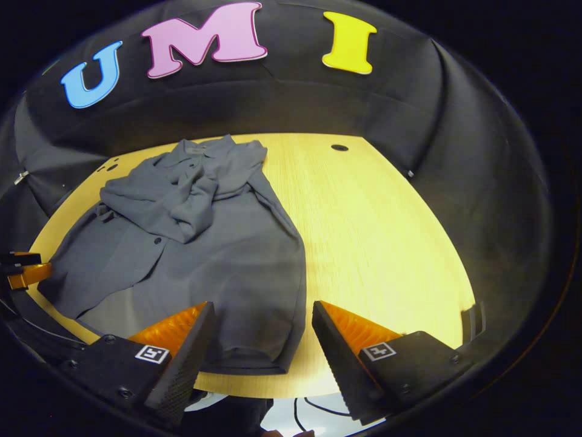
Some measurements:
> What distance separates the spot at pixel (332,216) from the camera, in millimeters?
I'd estimate 331 mm.
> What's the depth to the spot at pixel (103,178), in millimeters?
It's 440 mm away.
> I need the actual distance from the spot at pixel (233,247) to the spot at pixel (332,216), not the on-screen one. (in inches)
roughly 6.9 in
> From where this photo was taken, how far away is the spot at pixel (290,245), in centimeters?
Estimated at 27.0 cm.
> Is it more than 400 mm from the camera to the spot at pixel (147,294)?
No
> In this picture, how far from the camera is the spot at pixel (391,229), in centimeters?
The spot at pixel (391,229) sits about 31.0 cm away.
